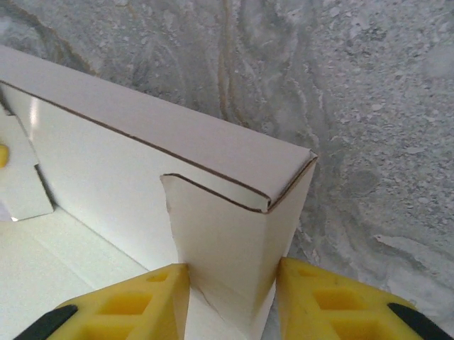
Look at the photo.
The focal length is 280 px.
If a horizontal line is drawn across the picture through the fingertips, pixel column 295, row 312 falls below it.
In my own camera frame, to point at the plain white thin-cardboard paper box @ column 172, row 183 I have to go up.
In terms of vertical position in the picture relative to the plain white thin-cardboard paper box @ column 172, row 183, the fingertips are further down.
